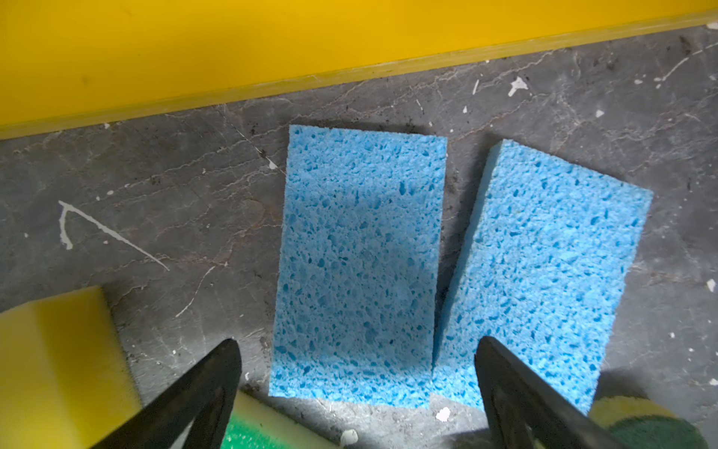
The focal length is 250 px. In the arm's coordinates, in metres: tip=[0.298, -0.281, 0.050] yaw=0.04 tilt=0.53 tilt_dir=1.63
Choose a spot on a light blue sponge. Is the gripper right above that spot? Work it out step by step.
Light blue sponge: pixel (557, 219)
Spot straight below the gripper: (356, 331)
Offset right in the picture ~ 0.096 m
Offset up in the picture ~ 0.049 m
Picture right, in the arm's axes = (cos(yaw), sin(yaw)) = (cos(0.04), sin(0.04)) = (0.999, 0.040)
Picture up, in the arm's axes = (-sin(yaw), cos(yaw)) = (-0.040, 0.999)
Move = offset right * picture right + offset up * picture up = 0.096 * (0.999, 0.040) + 0.049 * (-0.040, 0.999) = (0.094, 0.053) m
New position = tip + move = (0.298, -0.281) + (0.094, 0.053) = (0.392, -0.228) m
Distance to move = sqrt(0.094**2 + 0.053**2) = 0.108 m
Lined up (within 0.02 m)? 0.108 >= 0.02, so no
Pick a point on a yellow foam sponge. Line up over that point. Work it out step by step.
Yellow foam sponge: pixel (68, 391)
Spot straight below the gripper: (356, 331)
Offset right in the picture ~ -0.125 m
Offset up in the picture ~ -0.020 m
Picture right, in the arm's axes = (cos(yaw), sin(yaw)) = (cos(0.04), sin(0.04)) = (0.999, 0.040)
Picture up, in the arm's axes = (-sin(yaw), cos(yaw)) = (-0.040, 0.999)
Move = offset right * picture right + offset up * picture up = -0.125 * (0.999, 0.040) + (-0.020) * (-0.040, 0.999) = (-0.124, -0.025) m
New position = tip + move = (0.298, -0.281) + (-0.124, -0.025) = (0.174, -0.306) m
Distance to move = sqrt((-0.124)**2 + (-0.025)**2) = 0.126 m
Already lined up (within 0.02 m)? 0.126 >= 0.02, so no
